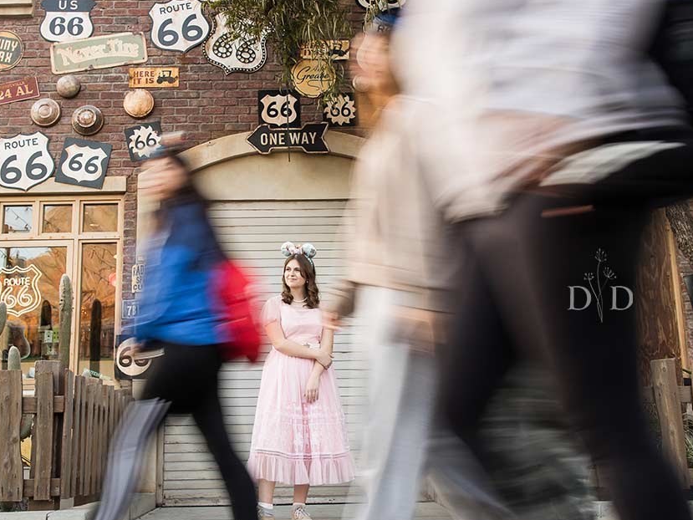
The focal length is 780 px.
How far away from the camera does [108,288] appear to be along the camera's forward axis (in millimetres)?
8572

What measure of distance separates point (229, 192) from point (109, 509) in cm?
598

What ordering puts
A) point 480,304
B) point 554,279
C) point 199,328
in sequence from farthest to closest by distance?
point 199,328 → point 480,304 → point 554,279

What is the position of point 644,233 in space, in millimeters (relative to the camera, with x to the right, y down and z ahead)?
(558, -49, 1489)

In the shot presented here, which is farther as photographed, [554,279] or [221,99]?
[221,99]

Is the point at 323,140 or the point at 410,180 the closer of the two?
the point at 410,180

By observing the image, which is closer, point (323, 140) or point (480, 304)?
point (480, 304)

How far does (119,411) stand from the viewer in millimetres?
6740

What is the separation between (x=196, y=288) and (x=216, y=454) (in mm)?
689

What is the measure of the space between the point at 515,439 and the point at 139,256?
7.28 m

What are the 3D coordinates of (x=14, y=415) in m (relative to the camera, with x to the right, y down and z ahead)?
(-2.12, 0.99, 4.93)

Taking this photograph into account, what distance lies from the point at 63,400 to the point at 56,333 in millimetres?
3640

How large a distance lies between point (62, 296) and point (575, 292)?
5.69 metres

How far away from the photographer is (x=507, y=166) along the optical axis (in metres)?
1.47

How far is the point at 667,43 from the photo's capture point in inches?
59.7

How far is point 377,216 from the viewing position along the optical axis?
227cm

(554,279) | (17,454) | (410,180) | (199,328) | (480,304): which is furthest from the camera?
(17,454)

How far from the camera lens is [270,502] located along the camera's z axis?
220 inches

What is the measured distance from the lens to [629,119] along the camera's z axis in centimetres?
139

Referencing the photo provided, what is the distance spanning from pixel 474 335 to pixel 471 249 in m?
0.18

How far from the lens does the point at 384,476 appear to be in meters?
2.14

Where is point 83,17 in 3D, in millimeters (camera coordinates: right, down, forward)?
(-3072, -2821, 9125)

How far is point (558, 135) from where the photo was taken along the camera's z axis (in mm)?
1417
